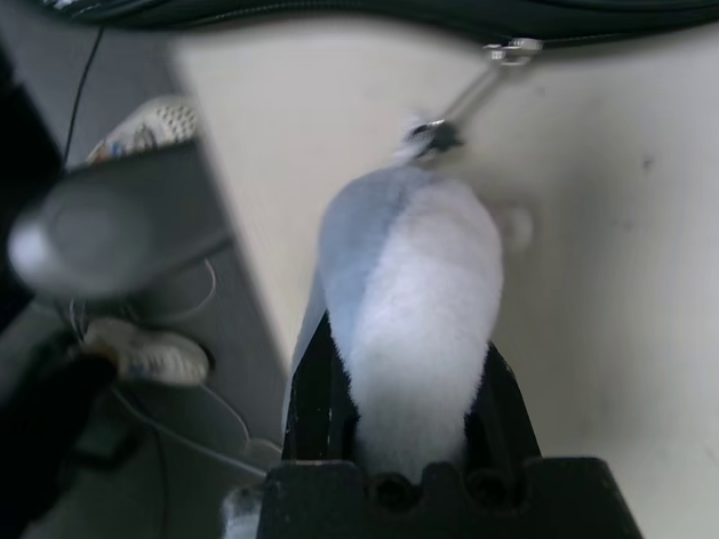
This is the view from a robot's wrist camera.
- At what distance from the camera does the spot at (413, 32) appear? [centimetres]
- Looks like 11 cm.
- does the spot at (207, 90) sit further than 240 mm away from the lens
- No.
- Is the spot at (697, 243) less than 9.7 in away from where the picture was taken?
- Yes.
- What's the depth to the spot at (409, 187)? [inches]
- Approximately 4 in.
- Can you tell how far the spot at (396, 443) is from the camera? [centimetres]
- Somewhere near 8 cm.
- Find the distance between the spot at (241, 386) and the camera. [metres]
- Close to 1.14 m.
